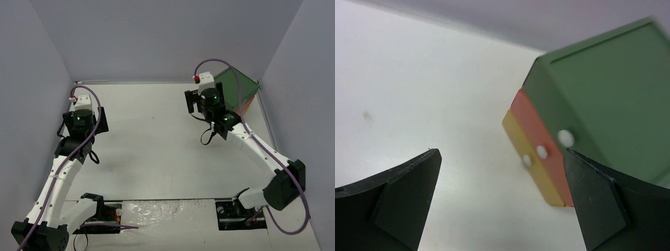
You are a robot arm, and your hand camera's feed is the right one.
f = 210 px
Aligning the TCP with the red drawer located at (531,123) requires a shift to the right.
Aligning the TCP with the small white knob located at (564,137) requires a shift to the right.
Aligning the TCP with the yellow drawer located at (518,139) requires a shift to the right.
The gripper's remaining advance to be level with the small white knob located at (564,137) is 6.7 centimeters.
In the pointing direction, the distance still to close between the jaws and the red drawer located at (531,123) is 12.3 centimeters.
